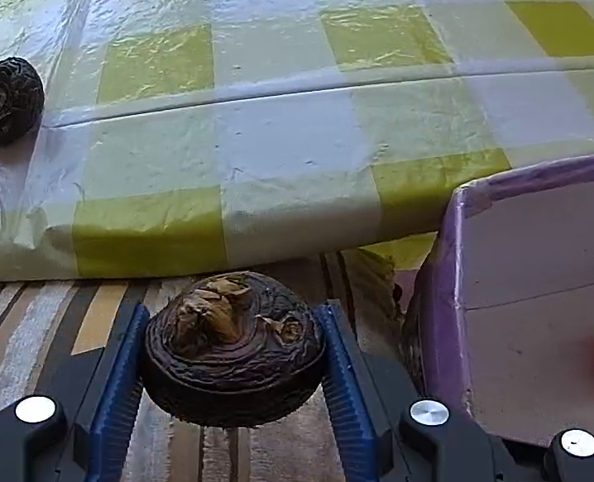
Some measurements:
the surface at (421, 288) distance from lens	0.209 metres.
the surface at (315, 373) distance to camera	0.104 metres.
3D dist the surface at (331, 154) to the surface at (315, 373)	0.109 metres.
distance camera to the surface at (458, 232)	0.160 metres.
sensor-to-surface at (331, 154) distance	0.194 metres.
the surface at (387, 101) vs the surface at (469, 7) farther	The surface at (469, 7).
